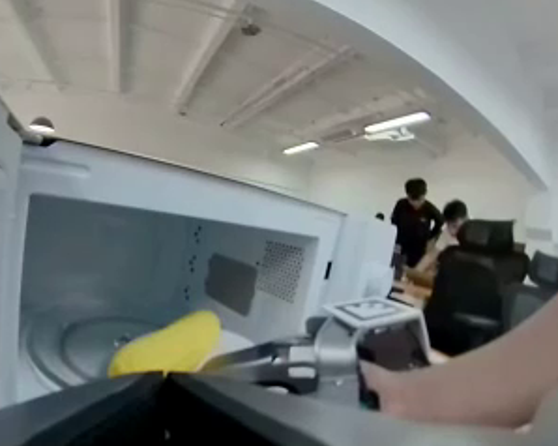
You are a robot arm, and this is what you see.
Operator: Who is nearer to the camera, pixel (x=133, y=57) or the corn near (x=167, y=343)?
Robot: The corn near (x=167, y=343).
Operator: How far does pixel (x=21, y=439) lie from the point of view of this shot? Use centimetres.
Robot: 3.4 cm.
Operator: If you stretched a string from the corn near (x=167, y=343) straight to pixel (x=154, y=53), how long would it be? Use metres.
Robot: 4.339 m.
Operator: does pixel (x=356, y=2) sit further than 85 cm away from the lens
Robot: Yes.
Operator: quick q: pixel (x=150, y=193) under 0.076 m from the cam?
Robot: No.
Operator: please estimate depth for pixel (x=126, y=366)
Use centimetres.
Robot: 17.9 cm.
